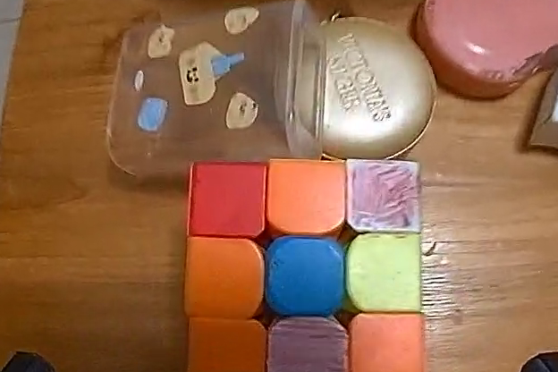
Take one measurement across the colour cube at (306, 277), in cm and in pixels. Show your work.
True size ≈ 5.5 cm
Endpoints: (185, 281), (420, 275)
Size in pixels = sqrt((420 - 185)^2 + (281 - 275)^2) = 235 px
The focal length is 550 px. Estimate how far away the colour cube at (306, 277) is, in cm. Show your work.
Distance from the camera = focal length * true size / size in pixels = 550 * 5.5 / 235 = 12.9 cm
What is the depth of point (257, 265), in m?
0.126
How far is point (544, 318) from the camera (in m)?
0.172
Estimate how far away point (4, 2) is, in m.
0.952
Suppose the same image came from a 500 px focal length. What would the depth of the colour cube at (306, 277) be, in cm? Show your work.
Distance from the camera = focal length * true size / size in pixels = 500 * 5.5 / 235 = 11.7 cm
